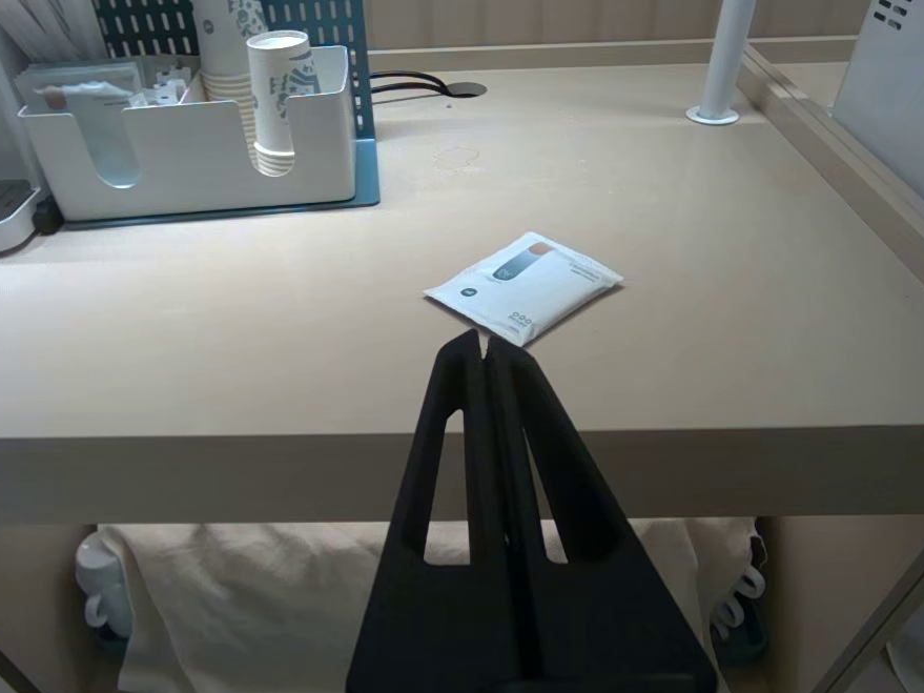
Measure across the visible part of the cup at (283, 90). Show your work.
True size ≈ 5.7 cm
Opposite edges: (255, 94), (318, 87)
Apparent size = √((318 − 255)² + (94 − 87)²) = 63 px
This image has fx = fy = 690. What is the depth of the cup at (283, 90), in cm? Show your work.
Distance = focal length × true size ÷ apparent size = 690 × 5.7 ÷ 63 = 62.4 cm
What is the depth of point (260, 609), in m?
0.798
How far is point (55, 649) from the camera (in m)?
0.763
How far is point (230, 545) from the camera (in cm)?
78.0
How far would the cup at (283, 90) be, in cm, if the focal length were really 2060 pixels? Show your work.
Distance = focal length × true size ÷ apparent size = 2060 × 5.7 ÷ 63 = 186.4 cm
